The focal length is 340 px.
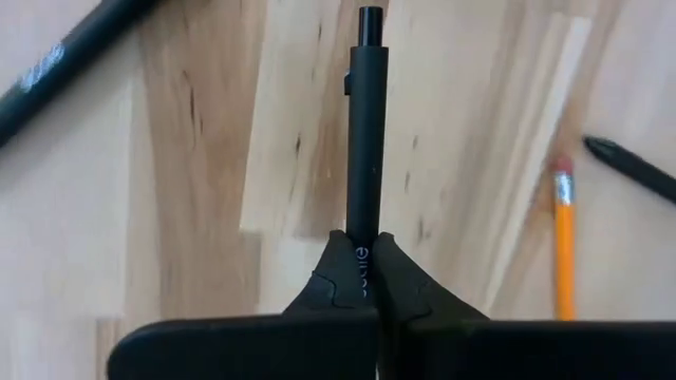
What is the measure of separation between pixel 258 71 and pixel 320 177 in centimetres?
4.8

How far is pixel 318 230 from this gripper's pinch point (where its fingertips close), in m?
0.046

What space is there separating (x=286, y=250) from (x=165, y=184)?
0.056 m

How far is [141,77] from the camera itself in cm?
12.3

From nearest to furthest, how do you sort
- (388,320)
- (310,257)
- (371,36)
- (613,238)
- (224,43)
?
(388,320), (371,36), (224,43), (310,257), (613,238)

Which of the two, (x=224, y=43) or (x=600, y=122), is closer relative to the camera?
(x=224, y=43)

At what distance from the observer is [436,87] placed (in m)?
0.141

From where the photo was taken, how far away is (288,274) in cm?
15.4

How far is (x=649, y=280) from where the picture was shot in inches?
7.44

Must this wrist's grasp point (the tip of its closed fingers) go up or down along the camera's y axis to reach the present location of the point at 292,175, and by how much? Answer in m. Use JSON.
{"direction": "up", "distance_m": 0.026}

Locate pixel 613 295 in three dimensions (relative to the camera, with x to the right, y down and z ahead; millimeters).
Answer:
(152, 57, 188)

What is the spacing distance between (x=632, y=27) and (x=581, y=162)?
6.0 cm

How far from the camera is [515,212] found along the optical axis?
16.3cm

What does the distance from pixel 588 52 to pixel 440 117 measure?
0.071m

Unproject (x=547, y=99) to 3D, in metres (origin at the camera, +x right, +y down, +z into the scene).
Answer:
(0.091, -0.041, 0.150)

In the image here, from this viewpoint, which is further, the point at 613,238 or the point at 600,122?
the point at 613,238

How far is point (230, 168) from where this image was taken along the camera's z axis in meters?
0.137

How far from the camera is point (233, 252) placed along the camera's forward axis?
0.484 feet

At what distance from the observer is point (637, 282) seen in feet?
0.617

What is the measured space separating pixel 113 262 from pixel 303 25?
122mm

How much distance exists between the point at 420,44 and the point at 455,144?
4.4cm

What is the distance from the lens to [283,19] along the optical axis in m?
0.125

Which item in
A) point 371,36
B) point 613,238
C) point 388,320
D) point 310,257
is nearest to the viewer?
point 388,320

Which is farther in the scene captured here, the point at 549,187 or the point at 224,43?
the point at 549,187

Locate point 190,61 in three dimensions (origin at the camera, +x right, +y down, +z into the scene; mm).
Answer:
(-55, -48, 124)

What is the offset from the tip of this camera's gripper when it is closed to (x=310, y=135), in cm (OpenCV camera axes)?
(-2.2, -4.2, 2.9)

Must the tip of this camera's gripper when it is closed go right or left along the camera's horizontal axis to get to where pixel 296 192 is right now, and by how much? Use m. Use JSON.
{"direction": "left", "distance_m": 0.029}
